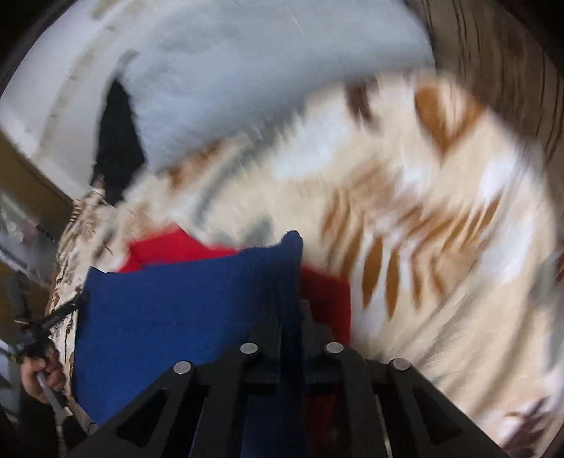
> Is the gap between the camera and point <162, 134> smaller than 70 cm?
yes
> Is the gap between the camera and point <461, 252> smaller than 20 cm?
yes
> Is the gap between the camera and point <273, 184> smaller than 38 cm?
yes
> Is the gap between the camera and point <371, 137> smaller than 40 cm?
yes
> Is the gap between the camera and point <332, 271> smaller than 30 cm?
yes
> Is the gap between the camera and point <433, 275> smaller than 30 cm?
yes
